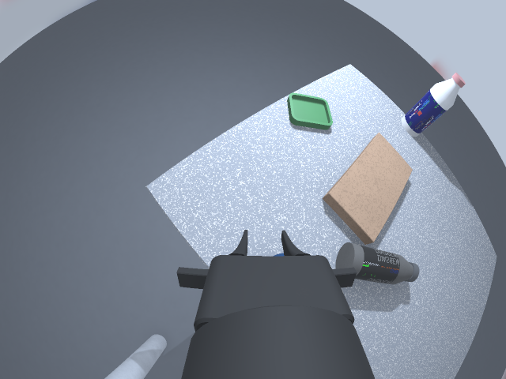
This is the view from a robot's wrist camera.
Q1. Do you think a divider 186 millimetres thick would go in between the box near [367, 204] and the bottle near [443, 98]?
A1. No

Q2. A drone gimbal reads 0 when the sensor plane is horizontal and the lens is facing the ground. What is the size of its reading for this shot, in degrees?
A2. 23°

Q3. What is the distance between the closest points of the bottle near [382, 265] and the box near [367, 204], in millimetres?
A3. 10 millimetres

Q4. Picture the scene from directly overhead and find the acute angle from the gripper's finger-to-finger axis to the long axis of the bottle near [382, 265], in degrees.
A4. 14°

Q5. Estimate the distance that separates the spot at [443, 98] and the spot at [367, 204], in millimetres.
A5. 289 millimetres

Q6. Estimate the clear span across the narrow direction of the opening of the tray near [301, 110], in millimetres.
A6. 56 millimetres

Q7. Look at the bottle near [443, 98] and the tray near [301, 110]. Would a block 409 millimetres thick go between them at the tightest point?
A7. No

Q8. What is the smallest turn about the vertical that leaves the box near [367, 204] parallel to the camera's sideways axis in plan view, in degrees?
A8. 44°

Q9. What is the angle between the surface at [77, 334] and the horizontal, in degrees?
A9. 0°

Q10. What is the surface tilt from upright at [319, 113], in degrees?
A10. 90°

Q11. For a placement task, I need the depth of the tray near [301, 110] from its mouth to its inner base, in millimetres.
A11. 8 millimetres

